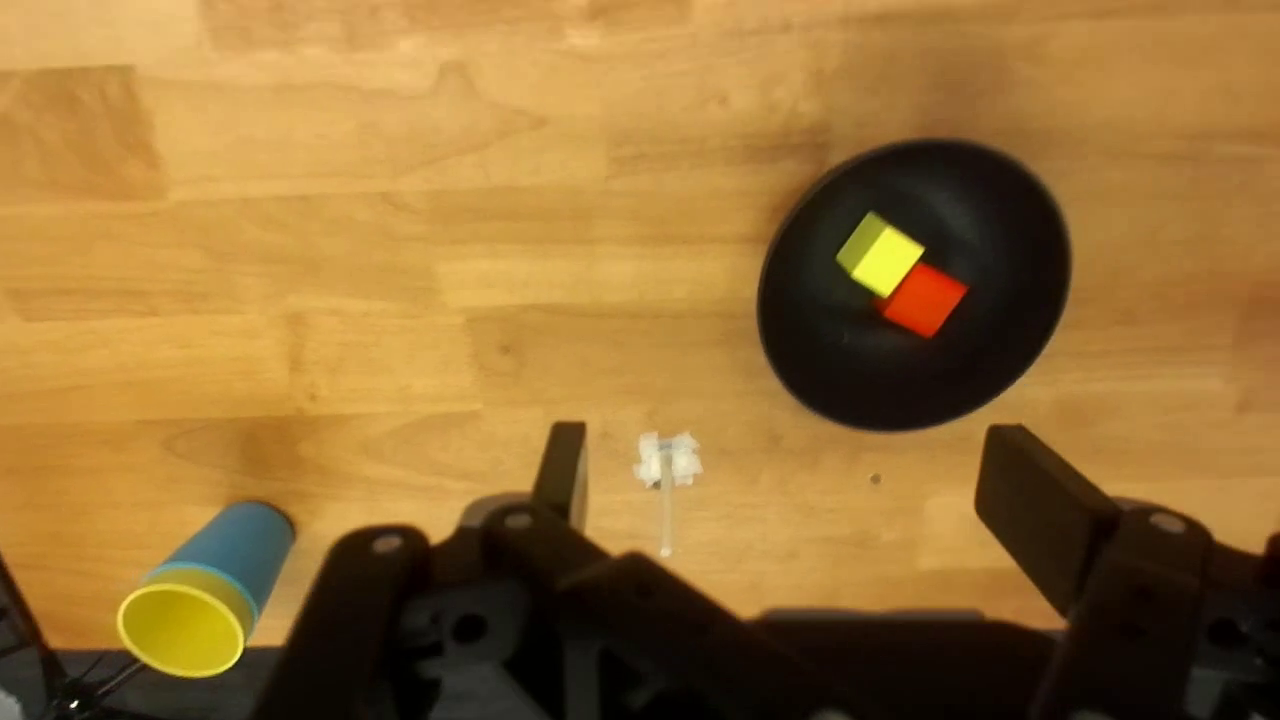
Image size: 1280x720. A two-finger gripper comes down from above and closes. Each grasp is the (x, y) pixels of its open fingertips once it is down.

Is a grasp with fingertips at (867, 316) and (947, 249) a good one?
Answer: Yes

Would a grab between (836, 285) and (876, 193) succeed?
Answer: Yes

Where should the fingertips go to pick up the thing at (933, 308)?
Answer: [[859, 312], [929, 226]]

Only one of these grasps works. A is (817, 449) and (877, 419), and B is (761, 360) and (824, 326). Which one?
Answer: B

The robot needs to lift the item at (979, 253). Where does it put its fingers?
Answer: [[721, 324], [847, 321]]

